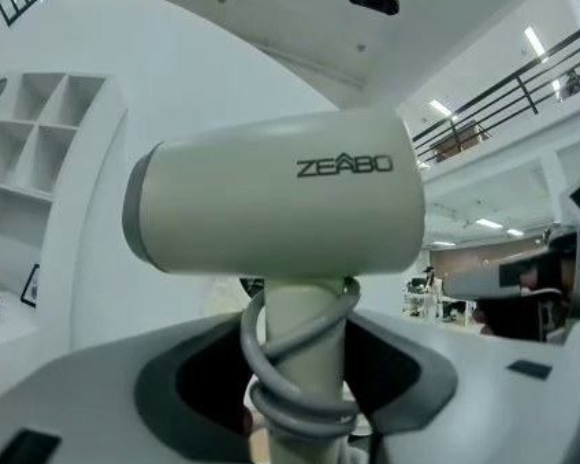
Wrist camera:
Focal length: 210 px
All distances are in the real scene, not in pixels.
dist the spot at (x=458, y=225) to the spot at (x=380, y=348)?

around 5.45 m

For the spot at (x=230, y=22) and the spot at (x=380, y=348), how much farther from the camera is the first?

around 2.75 m

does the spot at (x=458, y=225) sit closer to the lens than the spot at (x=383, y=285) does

no

